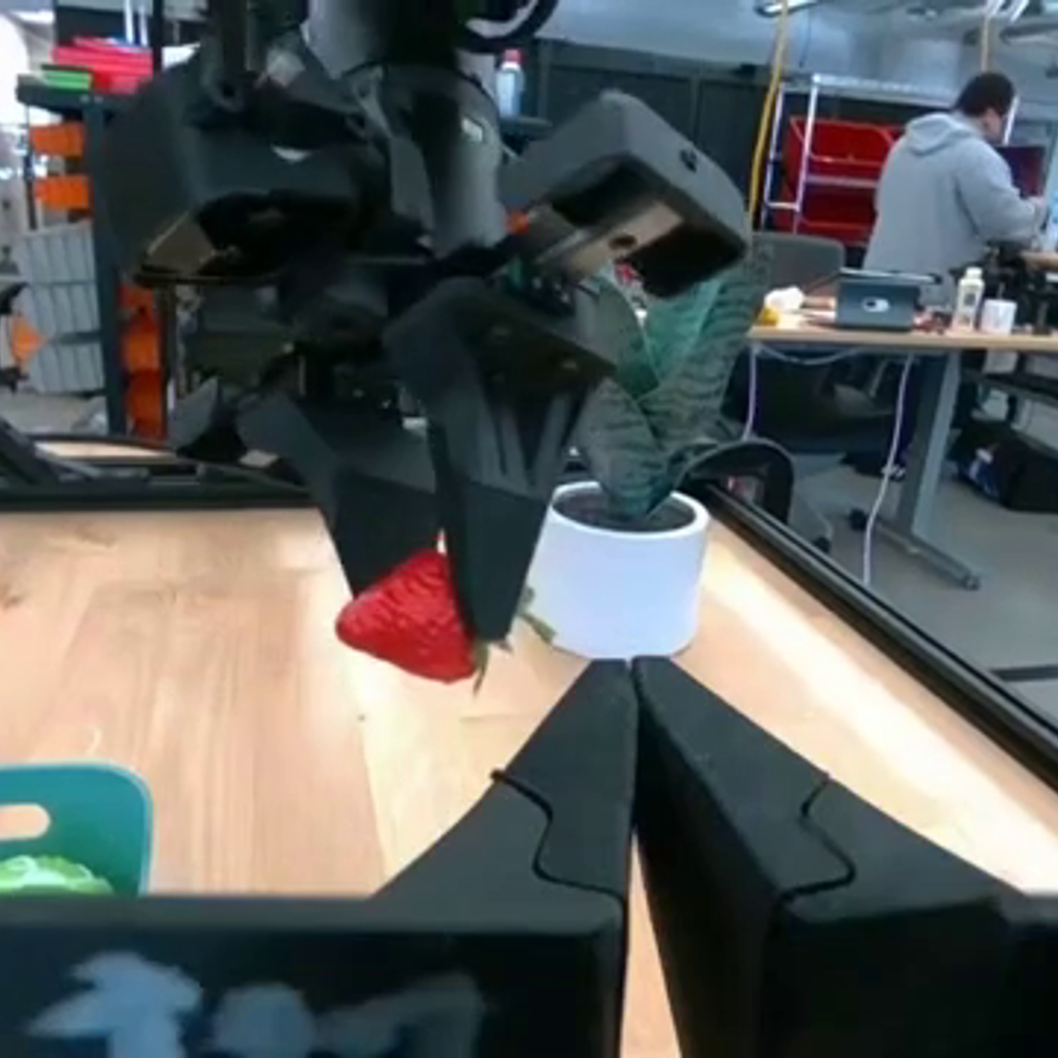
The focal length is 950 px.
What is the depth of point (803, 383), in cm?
278.3
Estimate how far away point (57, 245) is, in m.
2.370
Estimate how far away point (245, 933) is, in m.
0.034
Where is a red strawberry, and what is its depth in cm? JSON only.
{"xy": [401, 621], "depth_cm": 22.9}
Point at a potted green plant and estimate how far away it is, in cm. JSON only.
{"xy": [618, 562], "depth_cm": 49.5}
